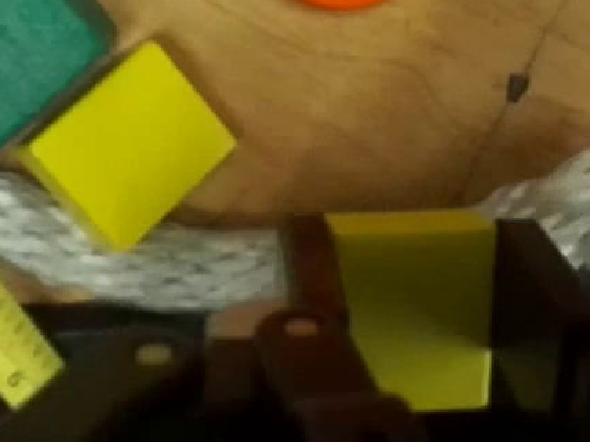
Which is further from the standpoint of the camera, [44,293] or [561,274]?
[44,293]

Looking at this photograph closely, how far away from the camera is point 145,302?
0.212 meters

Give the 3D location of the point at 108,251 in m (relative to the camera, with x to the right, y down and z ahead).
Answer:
(-0.038, 0.006, 0.204)

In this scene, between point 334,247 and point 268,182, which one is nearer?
point 334,247

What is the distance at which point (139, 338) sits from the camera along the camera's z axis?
0.121m

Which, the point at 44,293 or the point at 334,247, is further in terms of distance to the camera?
the point at 44,293

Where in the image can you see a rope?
(116, 259)

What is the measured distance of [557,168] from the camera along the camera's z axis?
226 millimetres

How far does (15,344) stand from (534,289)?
10.4 centimetres

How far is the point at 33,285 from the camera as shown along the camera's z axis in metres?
0.221

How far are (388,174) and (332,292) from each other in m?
0.087

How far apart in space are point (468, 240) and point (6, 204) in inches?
3.66

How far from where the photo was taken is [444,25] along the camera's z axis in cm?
21.3

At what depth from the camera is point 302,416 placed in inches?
4.06

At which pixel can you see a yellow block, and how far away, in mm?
(418, 320), 172 mm

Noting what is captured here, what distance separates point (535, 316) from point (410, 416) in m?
0.052

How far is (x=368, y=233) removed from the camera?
165mm

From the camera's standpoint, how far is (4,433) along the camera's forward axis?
0.345 ft

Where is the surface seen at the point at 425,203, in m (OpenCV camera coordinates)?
(0.029, -0.004, 0.227)
